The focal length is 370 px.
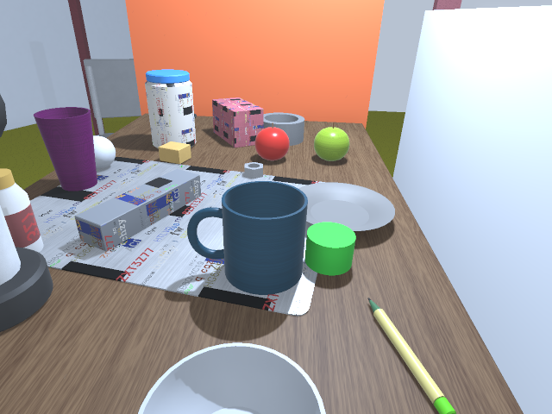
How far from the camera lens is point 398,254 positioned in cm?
44.6

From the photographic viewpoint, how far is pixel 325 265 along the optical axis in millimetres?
397

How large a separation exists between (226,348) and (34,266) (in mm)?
215

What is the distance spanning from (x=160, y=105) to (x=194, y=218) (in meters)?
0.413

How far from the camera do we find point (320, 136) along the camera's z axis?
695 millimetres

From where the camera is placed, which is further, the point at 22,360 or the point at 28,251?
the point at 28,251

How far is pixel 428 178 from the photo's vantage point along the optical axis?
0.795 meters

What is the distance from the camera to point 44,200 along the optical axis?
0.537 metres

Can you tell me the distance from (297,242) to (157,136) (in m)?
0.486

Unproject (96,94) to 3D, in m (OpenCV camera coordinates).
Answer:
(-0.955, -0.597, 1.946)

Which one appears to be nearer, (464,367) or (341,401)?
(341,401)

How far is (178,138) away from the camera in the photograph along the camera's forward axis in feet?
2.406

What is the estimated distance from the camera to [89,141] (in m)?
0.552

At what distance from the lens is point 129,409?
0.861ft

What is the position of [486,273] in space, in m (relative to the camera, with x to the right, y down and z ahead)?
(0.310, 0.098, 0.540)

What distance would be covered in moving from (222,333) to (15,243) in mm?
257

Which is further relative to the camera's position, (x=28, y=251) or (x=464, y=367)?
(x=28, y=251)
